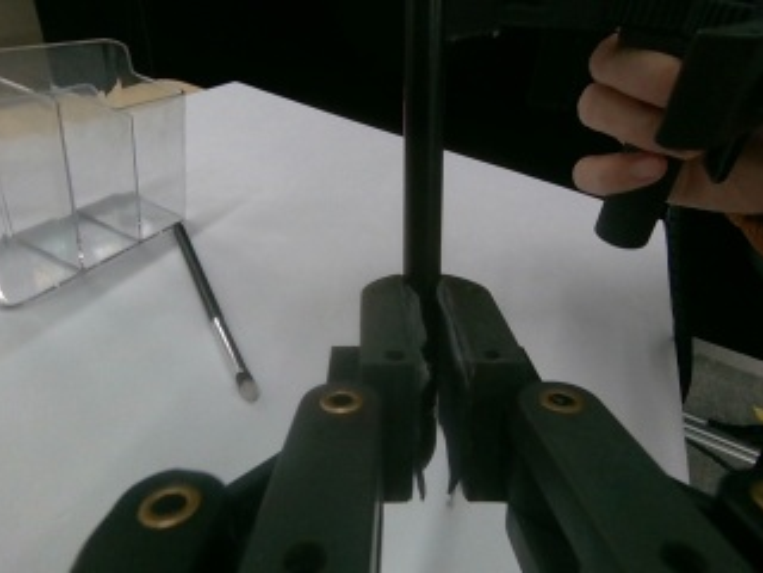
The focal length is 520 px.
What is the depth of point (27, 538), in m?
0.17
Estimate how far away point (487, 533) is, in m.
0.20
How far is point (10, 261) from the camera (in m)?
0.24
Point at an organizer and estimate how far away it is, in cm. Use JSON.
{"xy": [32, 134], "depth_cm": 22.1}
